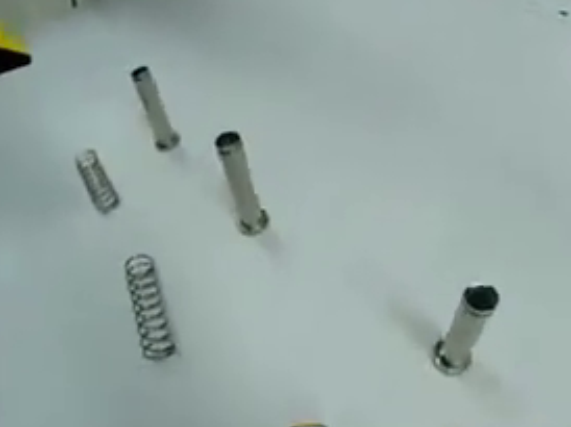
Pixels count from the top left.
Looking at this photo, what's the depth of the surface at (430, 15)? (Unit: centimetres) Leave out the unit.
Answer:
35.9
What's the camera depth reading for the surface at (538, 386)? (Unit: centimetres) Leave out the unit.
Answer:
15.1
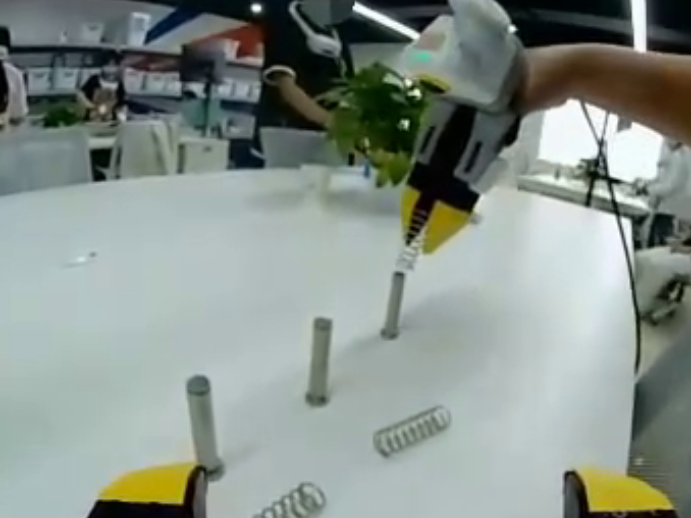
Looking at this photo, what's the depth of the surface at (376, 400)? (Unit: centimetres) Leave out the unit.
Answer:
28.6
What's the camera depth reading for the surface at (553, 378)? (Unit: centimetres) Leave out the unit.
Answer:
32.5
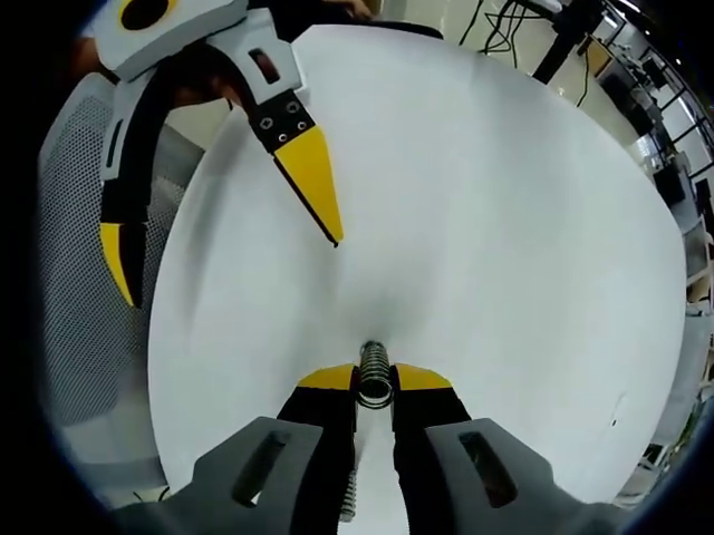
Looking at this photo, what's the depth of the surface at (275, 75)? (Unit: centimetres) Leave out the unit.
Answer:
7.9
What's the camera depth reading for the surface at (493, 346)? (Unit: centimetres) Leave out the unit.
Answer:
14.8
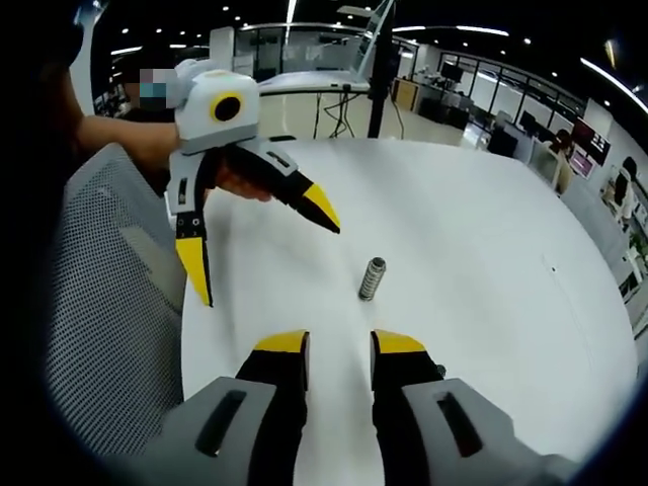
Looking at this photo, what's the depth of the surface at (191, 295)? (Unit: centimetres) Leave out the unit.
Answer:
19.8
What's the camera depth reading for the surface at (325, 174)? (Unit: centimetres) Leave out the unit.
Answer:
37.6
